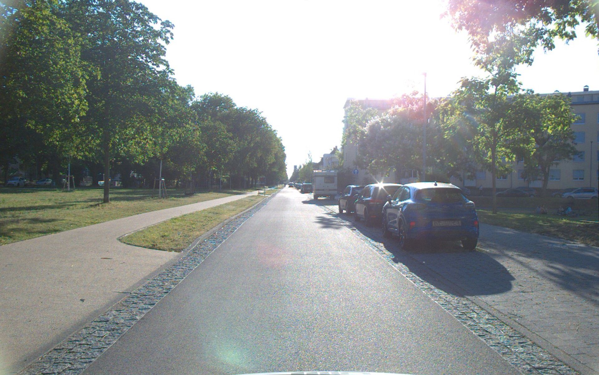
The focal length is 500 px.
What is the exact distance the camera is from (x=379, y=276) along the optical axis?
8568 mm

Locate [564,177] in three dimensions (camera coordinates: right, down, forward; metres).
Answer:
(40.39, -1.01, 78.20)

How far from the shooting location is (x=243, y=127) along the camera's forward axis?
78.0 m

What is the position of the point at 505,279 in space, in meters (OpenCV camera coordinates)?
(3.27, 1.47, 8.19)

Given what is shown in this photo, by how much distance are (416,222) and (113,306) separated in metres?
7.16

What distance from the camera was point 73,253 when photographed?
9.99 m

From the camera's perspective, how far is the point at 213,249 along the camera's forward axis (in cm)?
1169

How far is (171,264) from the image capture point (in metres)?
9.64

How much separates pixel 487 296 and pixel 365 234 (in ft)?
27.1

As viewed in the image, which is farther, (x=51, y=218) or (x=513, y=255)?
(x=51, y=218)

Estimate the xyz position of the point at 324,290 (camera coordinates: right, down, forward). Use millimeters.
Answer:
(291, 1473, 7332)

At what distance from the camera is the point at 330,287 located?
7536 mm

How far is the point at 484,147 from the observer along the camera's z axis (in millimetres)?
24606

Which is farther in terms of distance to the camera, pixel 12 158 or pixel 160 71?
pixel 12 158

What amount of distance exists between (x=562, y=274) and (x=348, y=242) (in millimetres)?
5601

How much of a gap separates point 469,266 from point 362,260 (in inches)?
80.8

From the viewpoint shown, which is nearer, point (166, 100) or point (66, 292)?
point (66, 292)

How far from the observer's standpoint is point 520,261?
9.94 m

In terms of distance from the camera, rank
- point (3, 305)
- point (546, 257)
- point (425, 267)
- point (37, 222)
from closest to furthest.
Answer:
point (3, 305) → point (425, 267) → point (546, 257) → point (37, 222)

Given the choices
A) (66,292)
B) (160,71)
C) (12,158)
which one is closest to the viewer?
(66,292)

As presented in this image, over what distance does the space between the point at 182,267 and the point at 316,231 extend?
712 cm

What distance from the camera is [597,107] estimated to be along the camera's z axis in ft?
250

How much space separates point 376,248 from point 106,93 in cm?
1396
